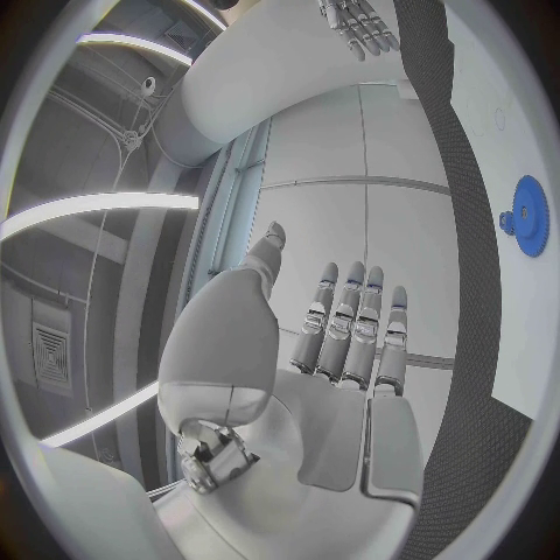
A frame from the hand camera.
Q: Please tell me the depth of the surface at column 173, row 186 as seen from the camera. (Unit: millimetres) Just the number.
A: 1677
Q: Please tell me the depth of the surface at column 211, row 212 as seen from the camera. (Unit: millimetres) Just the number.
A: 1763
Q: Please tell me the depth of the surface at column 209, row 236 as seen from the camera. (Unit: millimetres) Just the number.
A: 1787
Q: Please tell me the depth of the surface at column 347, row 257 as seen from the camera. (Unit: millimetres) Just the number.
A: 891
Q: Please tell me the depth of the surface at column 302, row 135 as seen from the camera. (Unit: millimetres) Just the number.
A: 1220
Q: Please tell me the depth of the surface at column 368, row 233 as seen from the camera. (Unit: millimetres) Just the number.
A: 863
